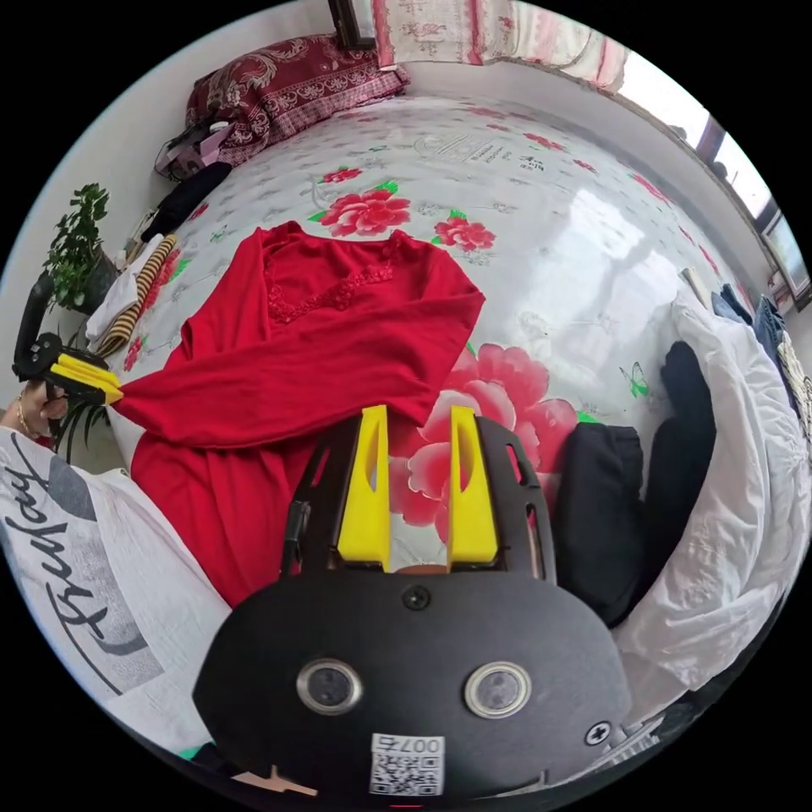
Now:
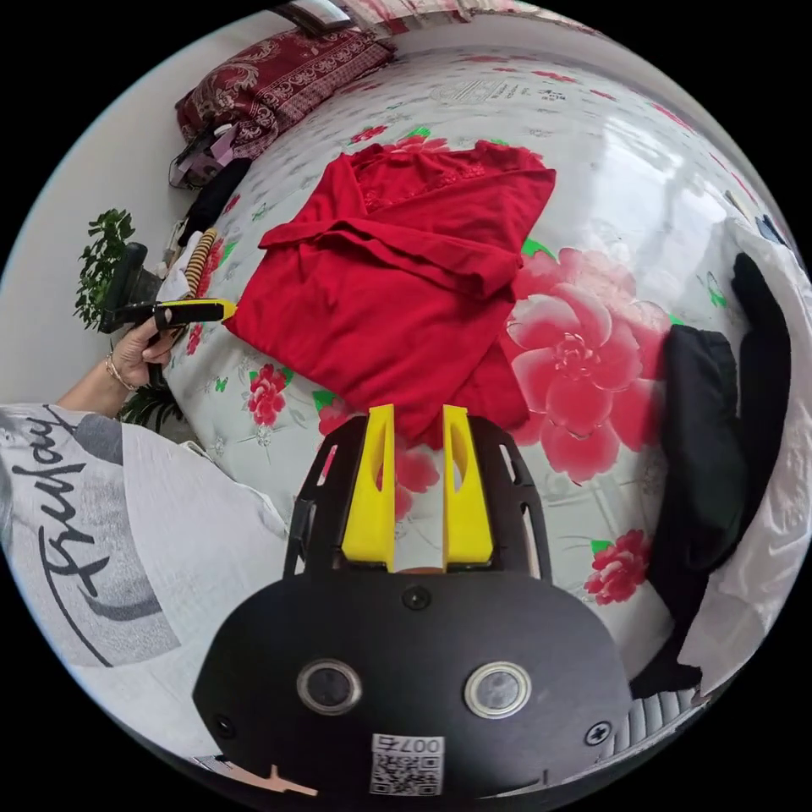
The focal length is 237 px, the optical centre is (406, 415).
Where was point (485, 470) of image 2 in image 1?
on the gripper
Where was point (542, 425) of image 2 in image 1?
[437, 511]
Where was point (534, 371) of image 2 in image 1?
[435, 463]
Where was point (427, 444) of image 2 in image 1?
hidden
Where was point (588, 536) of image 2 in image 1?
hidden
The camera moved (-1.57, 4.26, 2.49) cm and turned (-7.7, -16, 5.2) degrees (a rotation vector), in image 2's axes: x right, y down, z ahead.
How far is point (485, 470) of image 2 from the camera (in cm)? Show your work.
Same point in image 1: it moves with the camera, so can't triangulate
Depth ≈ 8.1 cm
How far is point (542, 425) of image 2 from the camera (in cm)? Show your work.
Same point in image 1: (437, 511)
Lens distortion: too large to triangulate
Depth ≈ 15.8 cm
